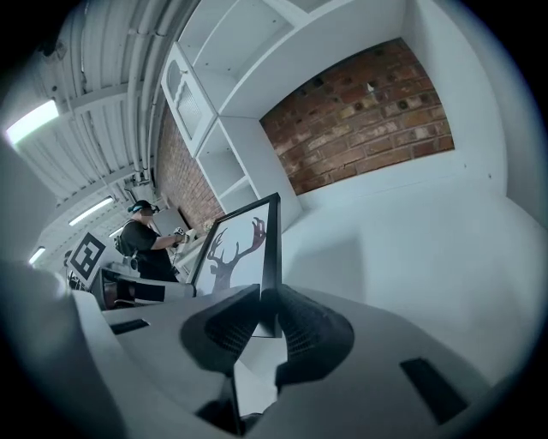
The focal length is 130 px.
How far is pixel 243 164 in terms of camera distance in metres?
0.422

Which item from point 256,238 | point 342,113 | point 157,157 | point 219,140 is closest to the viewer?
point 256,238

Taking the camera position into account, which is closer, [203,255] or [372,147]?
[203,255]

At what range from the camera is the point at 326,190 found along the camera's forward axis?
0.530 metres

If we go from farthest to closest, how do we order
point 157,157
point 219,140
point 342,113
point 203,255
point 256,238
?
point 157,157 → point 219,140 → point 342,113 → point 203,255 → point 256,238

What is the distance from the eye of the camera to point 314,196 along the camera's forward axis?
57.6 cm

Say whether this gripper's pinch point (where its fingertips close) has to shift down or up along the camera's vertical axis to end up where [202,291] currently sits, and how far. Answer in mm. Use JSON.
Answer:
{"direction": "down", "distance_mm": 34}

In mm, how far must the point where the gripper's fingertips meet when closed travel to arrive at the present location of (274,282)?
13

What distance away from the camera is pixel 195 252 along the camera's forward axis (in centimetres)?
109.6

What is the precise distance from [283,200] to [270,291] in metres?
0.463

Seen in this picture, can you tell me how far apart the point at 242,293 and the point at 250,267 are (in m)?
0.041

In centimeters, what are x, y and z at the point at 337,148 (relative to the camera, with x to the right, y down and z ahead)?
(29.2, -32.0, 48.4)

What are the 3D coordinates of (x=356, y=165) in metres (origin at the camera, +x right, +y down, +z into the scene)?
(0.371, -0.243, 0.474)

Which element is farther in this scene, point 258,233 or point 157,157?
point 157,157

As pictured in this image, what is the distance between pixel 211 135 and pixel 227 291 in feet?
1.897

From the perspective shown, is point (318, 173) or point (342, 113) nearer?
point (342, 113)

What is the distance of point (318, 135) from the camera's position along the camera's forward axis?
0.499 meters

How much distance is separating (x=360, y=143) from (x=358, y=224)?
0.374m

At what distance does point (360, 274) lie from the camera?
17.1 centimetres

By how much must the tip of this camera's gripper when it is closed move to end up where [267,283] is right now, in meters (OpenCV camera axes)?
(0.004, 0.005, 0.009)

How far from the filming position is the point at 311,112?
45.9 centimetres

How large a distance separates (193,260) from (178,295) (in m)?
1.060

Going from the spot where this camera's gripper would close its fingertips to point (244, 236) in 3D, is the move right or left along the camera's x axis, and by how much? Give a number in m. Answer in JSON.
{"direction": "left", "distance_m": 0.027}

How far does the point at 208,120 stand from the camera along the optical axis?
0.382 m

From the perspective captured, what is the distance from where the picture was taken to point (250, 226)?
17.2 cm

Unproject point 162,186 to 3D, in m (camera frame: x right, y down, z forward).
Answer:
(-2.441, -0.801, 2.352)

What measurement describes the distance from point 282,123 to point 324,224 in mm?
532
